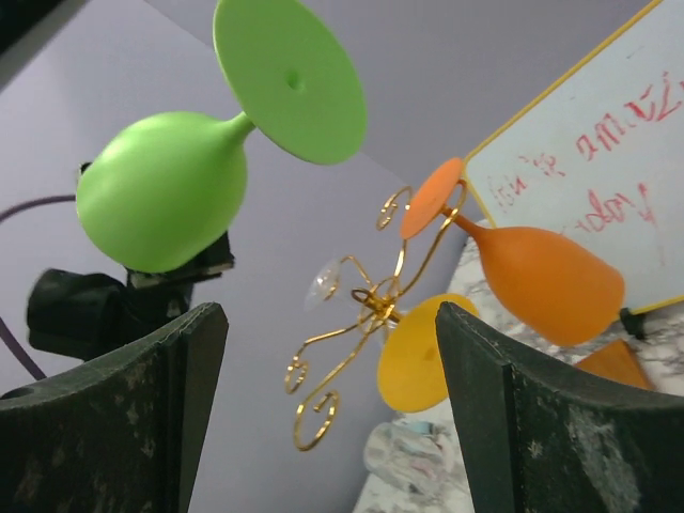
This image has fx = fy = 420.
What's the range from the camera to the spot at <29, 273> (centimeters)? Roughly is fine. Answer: Approximately 67cm
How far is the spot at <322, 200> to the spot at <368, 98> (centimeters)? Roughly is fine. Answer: Approximately 23cm
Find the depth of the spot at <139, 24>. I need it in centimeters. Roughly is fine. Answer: Approximately 81cm
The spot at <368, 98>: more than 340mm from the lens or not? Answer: Yes
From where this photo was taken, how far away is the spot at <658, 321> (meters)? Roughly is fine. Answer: Approximately 0.48m
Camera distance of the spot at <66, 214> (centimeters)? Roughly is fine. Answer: Approximately 70cm
